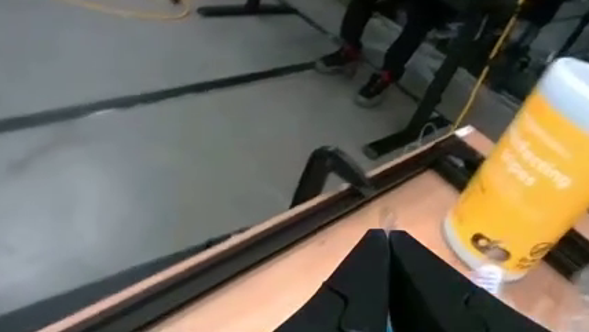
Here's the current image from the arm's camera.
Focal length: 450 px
(1) Okay, how far behind the point at [8, 243] does the point at [425, 130] sit?
A) 3.3 ft
B) 0.8 ft
C) 0.4 ft
D) 1.6 ft
Solution: A) 3.3 ft
(2) Of the two, the point at [8, 240] and the point at [341, 108], which one is farther back?
A) the point at [8, 240]
B) the point at [341, 108]
Solution: B) the point at [341, 108]
(3) Is the point at [376, 22] nearer than 5.1 ft to the camera or not?
A) Yes
B) No
Solution: B) No
